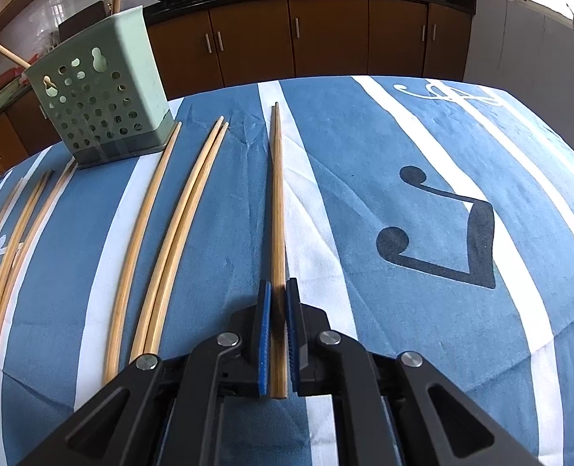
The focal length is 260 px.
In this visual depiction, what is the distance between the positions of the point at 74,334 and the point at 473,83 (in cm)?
193.9

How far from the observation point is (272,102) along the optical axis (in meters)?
0.264

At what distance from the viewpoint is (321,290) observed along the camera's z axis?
0.130m

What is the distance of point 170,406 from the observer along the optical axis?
0.062 metres

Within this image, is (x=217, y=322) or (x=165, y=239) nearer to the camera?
(x=217, y=322)

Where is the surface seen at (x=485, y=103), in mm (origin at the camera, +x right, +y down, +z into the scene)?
(298, -187, 273)

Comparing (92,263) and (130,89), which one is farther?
(130,89)

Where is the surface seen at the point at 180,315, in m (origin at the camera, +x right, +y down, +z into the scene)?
(-0.055, 0.044, 0.125)

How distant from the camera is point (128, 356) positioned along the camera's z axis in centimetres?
11.0

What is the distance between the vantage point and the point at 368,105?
251mm

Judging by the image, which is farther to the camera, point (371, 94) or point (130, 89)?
point (371, 94)

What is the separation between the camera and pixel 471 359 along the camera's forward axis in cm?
9.6

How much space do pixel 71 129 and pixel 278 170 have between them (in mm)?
222

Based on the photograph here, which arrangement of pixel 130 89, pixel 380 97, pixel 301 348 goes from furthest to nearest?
pixel 380 97
pixel 130 89
pixel 301 348

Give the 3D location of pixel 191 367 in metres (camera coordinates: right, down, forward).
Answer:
(-0.027, 0.039, 0.065)

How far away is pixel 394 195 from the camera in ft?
0.545

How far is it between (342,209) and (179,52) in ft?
4.240

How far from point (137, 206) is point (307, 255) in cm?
13.4

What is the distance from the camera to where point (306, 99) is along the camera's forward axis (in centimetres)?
26.5

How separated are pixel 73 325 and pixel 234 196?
5.62 inches

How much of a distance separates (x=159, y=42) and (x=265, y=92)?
111.7cm

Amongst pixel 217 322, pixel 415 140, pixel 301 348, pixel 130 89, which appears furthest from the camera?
pixel 415 140

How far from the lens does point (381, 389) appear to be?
0.066m
